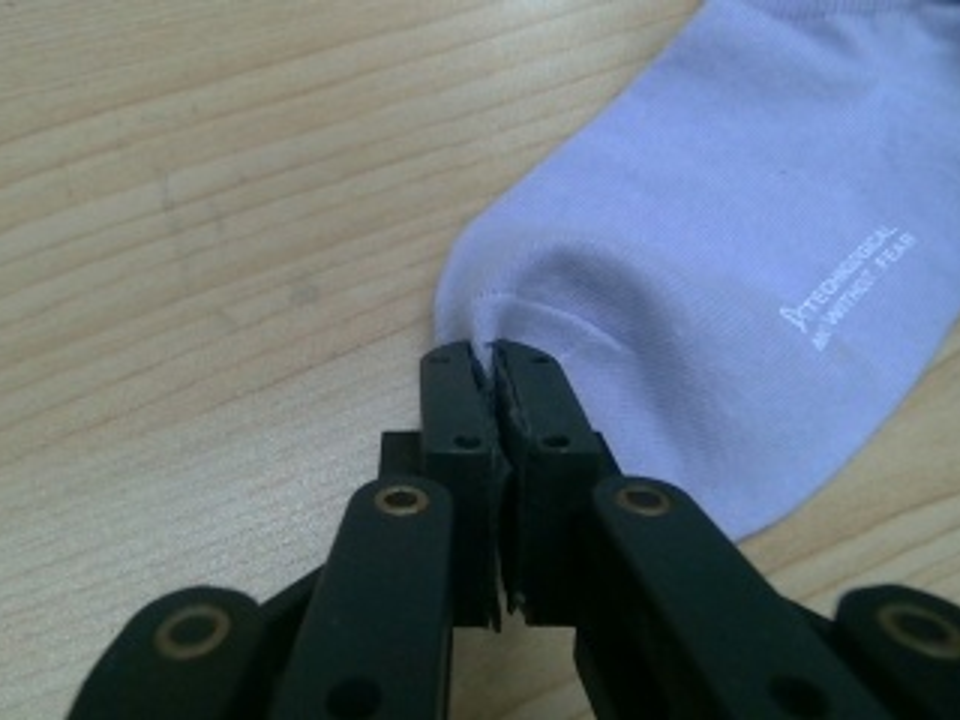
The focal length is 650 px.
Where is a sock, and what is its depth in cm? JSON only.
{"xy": [742, 250], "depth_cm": 12.8}
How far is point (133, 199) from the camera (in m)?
0.135
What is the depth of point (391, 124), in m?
0.145
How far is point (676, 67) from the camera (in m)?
0.149
